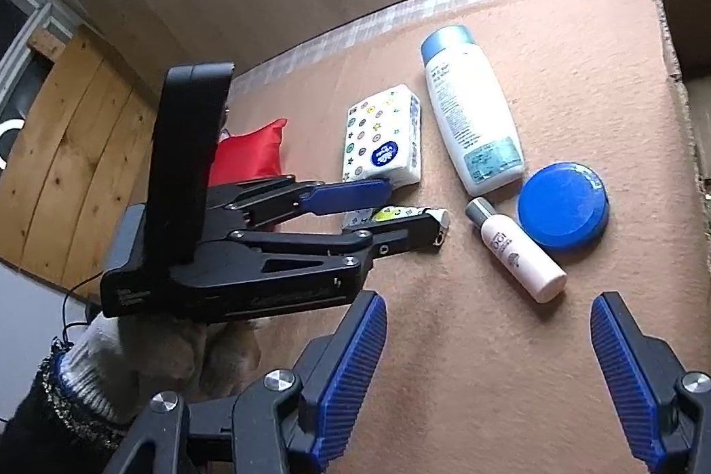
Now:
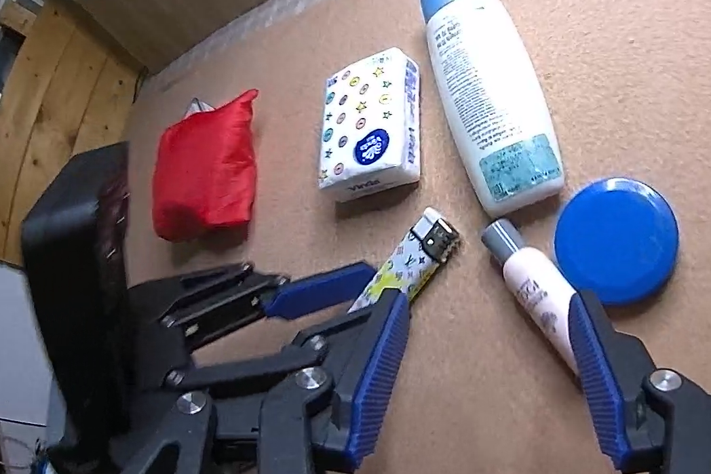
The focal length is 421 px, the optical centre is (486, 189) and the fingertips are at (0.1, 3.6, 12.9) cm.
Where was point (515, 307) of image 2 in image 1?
[491, 261]
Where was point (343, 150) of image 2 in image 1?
[362, 157]
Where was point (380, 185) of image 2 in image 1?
[391, 183]
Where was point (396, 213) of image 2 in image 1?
[402, 206]
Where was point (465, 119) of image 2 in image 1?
[454, 129]
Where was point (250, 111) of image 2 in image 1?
[280, 135]
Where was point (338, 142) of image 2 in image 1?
[359, 152]
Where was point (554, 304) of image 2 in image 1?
[517, 247]
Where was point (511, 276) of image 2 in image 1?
[486, 233]
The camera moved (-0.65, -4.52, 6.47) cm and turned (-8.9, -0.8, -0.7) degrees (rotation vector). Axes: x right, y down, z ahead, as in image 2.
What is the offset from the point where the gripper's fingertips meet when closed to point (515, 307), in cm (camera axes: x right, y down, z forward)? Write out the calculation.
In image 1: (491, 261)
Lens distortion: small
Corrected for the turn = (491, 261) rotated by (8.9, 0.8, 0.7) degrees = (496, 195)
Parallax in y = 195 - 307 = -112 px
Pixels from centre = 195 - 189 = 6 px
Depth = (focal length * move down - pixels from centre * move ahead) / parallax = (421 * (-4.52) - 6 * 6.47) / (-112) = (-1902.92 - 38.82) / (-112) = -1941.74 / (-112) = 17.3 cm
Right of the camera ≈ 1.2 cm
Down from the camera ≈ 5.0 cm
Offset = (right, down, depth) - fingertips = (1.2, 5.0, 17.3) - (0.1, 3.6, 12.9) = (1.1, 1.4, 4.4) cm
Between the fingers? no
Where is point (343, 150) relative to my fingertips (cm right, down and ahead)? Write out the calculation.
In image 1: (362, 157)
Lens distortion: small
Corrected for the turn = (362, 157) rotated by (8.9, 0.8, 0.7) degrees = (366, 89)
Parallax in y = 89 - 150 = -61 px
Pixels from centre = 89 - 189 = -100 px
Depth = (focal length * move down - pixels from centre * move ahead) / parallax = (421 * (-4.52) - (-100) * 6.47) / (-61) = (-1902.92 - (-647)) / (-61) = -1255.92 / (-61) = 20.6 cm
Right of the camera ≈ -7.3 cm
Down from the camera ≈ -2.0 cm
Offset = (right, down, depth) - fingertips = (-7.3, -2.0, 20.6) - (0.1, 3.6, 12.9) = (-7.4, -5.6, 7.7) cm
Between the fingers? no
